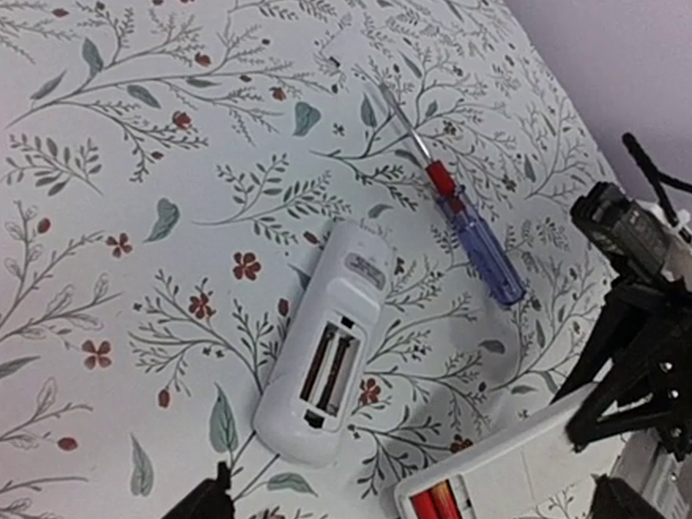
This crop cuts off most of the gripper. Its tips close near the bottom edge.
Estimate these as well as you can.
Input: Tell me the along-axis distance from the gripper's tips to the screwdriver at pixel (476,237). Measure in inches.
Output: 11.4 in
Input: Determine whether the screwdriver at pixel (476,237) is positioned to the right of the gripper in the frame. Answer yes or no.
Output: yes
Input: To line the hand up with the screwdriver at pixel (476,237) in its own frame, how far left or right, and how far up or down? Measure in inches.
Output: right: 1.8 in, then down: 3.2 in
